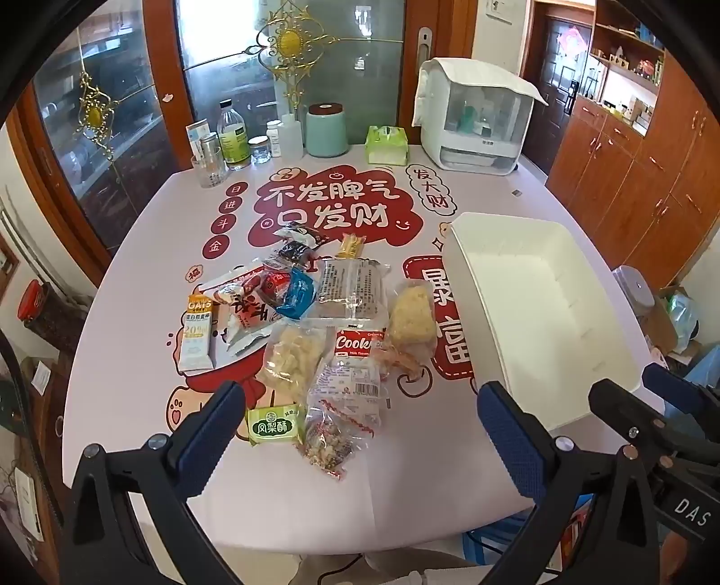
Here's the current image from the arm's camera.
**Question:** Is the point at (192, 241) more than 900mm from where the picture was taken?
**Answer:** No

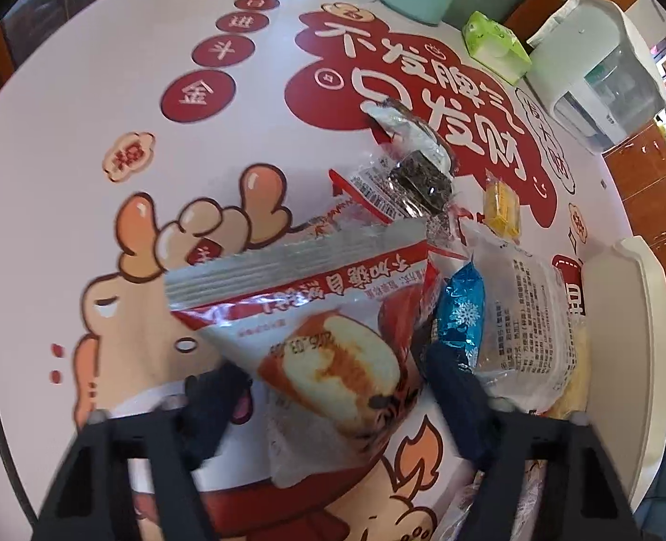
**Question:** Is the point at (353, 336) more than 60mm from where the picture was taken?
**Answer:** Yes

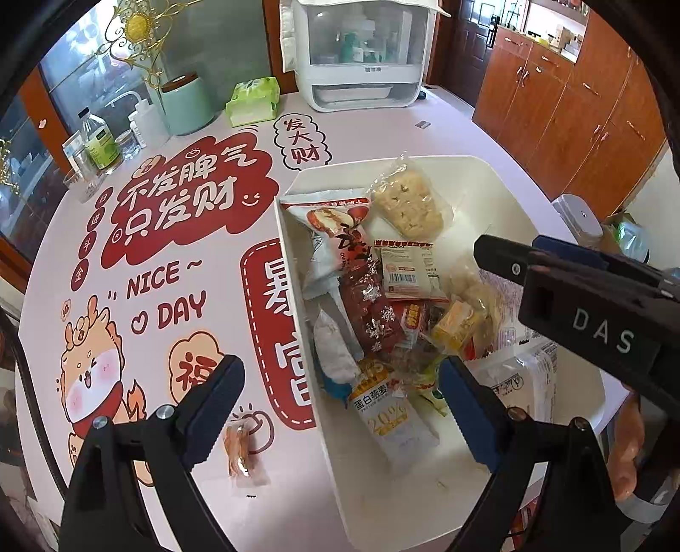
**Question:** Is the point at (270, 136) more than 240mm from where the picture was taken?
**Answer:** Yes

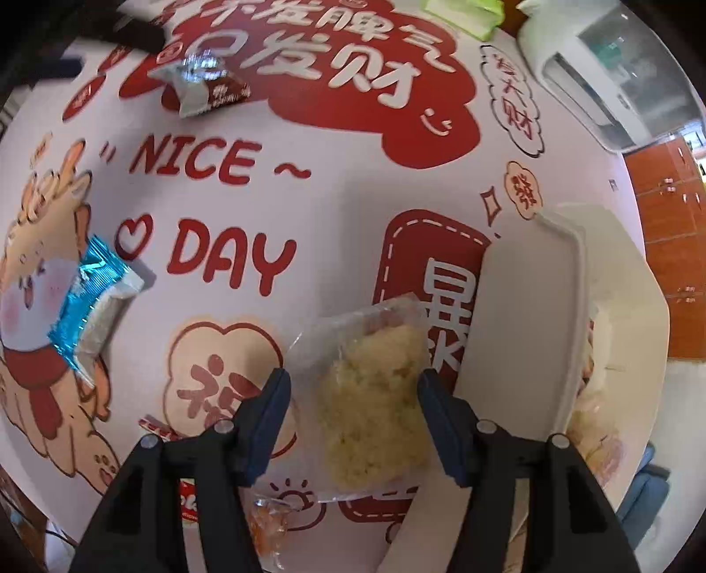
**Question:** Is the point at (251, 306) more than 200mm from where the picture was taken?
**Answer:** No

